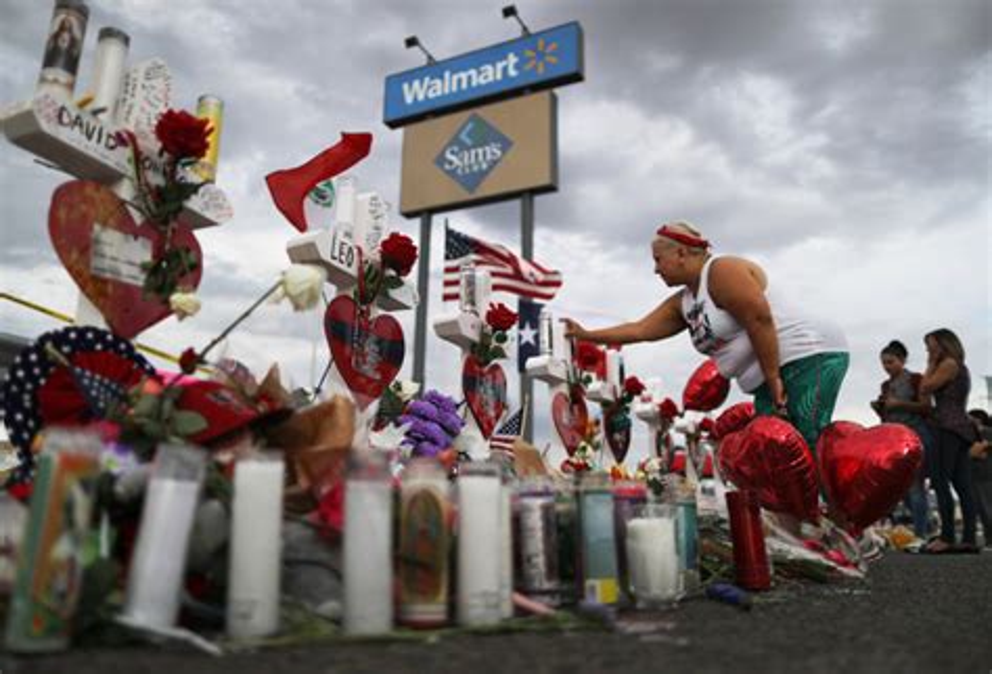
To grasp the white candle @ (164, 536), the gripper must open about 5.4cm.
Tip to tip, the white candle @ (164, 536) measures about 19.8cm.
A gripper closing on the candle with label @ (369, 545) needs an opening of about 5.5cm.
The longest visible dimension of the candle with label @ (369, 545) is 20.7cm.
